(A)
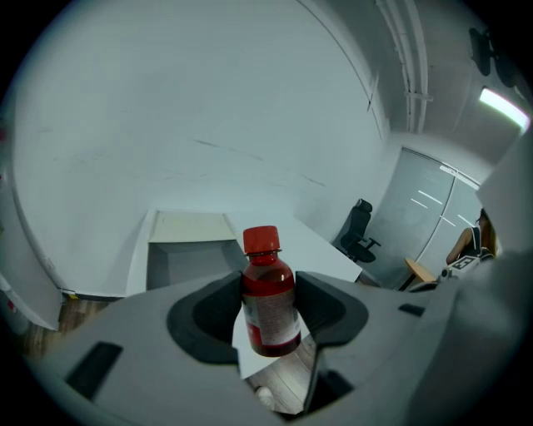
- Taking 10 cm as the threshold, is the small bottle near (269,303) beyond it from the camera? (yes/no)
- No.
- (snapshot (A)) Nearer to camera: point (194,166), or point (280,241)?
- Point (194,166).
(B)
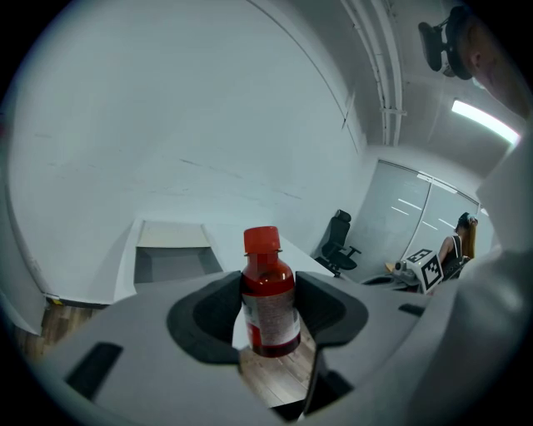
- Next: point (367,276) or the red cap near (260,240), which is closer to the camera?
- The red cap near (260,240).
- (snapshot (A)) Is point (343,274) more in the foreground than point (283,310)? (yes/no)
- No.
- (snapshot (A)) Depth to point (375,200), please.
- About 177.4 cm.
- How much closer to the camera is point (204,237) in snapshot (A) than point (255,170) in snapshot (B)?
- 39.9 cm.
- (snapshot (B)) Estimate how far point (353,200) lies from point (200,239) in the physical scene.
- About 249.8 cm.
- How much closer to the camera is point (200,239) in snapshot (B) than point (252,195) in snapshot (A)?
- 25.0 cm.
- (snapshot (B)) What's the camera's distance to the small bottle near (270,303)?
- About 7.3 cm.
